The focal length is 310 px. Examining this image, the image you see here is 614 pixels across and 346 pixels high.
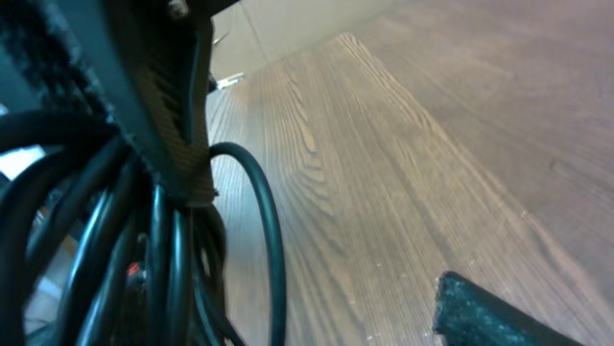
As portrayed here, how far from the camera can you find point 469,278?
246 millimetres

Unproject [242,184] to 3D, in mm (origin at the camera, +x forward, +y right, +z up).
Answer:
(467, -93, -19)

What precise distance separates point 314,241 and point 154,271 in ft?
0.86

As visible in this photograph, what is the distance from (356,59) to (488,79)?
0.28 m

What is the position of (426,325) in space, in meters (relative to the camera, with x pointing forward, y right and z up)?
(0.234, 0.092, -0.116)

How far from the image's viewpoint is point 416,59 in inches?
21.58

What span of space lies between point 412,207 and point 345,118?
0.707 feet

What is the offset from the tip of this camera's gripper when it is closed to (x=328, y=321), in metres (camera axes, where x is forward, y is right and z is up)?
(0.170, 0.021, -0.093)

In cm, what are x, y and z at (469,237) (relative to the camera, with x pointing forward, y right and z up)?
(27.1, 14.4, -5.8)

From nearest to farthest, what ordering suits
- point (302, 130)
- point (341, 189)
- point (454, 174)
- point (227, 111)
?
point (454, 174)
point (341, 189)
point (302, 130)
point (227, 111)

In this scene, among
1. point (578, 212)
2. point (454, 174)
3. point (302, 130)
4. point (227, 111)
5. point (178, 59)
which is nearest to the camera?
point (178, 59)

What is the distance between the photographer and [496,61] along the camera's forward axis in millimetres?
451

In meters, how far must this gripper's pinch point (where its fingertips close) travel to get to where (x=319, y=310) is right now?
0.20

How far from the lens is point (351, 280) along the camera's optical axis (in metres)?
0.28

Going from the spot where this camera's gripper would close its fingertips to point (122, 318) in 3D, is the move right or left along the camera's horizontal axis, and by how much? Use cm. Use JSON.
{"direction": "left", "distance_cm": 4.2}

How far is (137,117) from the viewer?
64 millimetres

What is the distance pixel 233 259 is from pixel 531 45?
19.87 inches

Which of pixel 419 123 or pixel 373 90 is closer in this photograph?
pixel 419 123

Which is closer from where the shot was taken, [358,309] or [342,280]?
[358,309]

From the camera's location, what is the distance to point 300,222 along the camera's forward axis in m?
0.36

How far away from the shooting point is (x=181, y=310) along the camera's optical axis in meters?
0.08

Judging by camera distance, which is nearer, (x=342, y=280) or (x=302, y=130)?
(x=342, y=280)

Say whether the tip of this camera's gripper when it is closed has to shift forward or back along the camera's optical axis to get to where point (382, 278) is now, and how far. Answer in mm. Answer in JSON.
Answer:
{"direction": "forward", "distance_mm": 180}

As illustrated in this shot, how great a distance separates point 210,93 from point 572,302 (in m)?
0.83

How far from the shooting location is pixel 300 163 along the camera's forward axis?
44.8cm

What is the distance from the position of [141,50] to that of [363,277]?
26.3 centimetres

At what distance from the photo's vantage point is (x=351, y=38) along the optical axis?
0.75 metres
